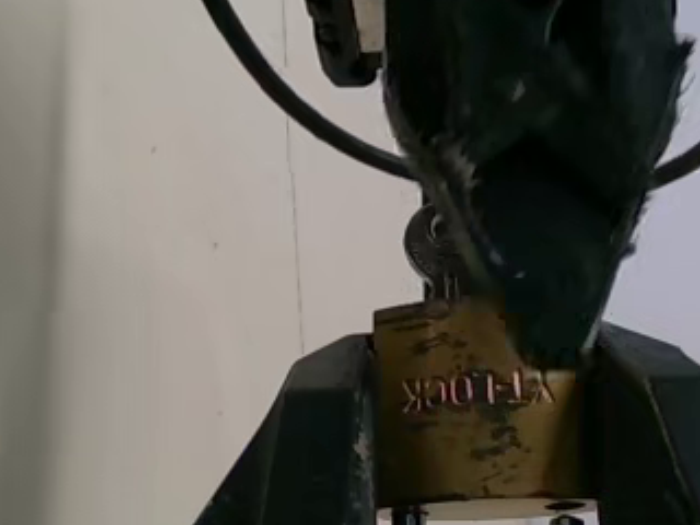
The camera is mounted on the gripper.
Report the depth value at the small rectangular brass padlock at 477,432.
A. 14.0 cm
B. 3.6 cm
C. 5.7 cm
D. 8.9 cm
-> D
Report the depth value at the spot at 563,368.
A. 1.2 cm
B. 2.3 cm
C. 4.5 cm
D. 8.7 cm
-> D
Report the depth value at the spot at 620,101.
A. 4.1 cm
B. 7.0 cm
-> B
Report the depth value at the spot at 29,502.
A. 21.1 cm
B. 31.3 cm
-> A
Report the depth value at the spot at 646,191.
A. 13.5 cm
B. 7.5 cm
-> B
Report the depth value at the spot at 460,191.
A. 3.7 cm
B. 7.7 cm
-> B
